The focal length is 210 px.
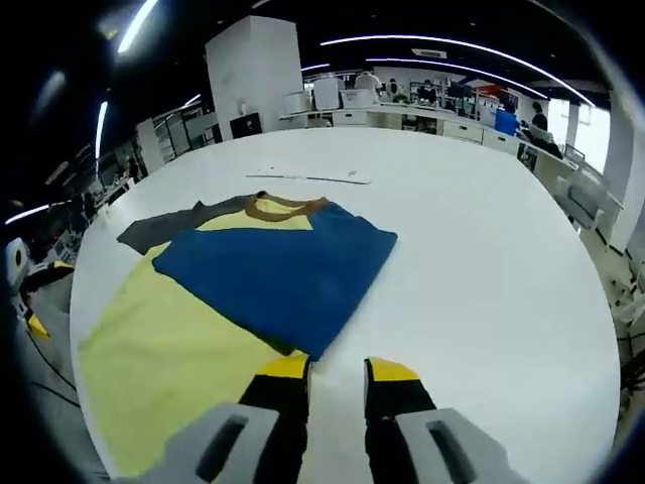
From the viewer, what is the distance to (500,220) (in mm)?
222

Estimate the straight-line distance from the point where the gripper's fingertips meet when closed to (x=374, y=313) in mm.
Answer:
39

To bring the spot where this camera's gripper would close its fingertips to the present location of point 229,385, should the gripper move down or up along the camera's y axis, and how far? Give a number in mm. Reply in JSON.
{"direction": "down", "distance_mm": 34}

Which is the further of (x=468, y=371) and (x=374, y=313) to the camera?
(x=374, y=313)

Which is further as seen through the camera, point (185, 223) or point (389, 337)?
point (185, 223)

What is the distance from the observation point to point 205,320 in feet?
0.527

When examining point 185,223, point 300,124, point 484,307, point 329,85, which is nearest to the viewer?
point 484,307

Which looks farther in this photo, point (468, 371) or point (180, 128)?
point (180, 128)

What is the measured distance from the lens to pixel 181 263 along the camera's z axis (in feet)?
0.724

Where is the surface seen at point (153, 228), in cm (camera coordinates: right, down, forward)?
(-37.8, -6.5, 32.2)

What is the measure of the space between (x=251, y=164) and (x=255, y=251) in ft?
1.328

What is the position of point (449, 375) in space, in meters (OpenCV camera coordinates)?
(0.076, 0.077, 0.110)

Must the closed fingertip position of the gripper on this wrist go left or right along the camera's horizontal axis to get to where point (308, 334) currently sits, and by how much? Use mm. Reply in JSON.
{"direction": "left", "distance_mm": 30}

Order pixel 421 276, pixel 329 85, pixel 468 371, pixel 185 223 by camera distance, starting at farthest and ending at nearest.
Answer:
pixel 329 85 > pixel 185 223 > pixel 421 276 > pixel 468 371

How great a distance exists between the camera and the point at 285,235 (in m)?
0.235

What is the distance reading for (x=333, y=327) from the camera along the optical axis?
0.147 meters

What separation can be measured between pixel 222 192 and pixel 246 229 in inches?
8.22

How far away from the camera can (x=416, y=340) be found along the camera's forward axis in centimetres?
13.5

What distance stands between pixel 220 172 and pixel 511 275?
671 mm

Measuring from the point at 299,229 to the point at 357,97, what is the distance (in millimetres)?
2274

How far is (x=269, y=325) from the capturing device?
0.506 ft

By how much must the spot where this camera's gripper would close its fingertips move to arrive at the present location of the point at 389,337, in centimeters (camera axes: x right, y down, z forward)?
(2.8, 0.0, 1.3)

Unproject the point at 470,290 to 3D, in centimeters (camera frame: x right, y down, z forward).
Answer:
(11.7, 2.7, 15.6)

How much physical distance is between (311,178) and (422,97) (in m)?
5.613

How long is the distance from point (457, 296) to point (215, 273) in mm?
235

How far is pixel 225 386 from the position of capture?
0.385 feet

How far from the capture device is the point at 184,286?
0.630 feet
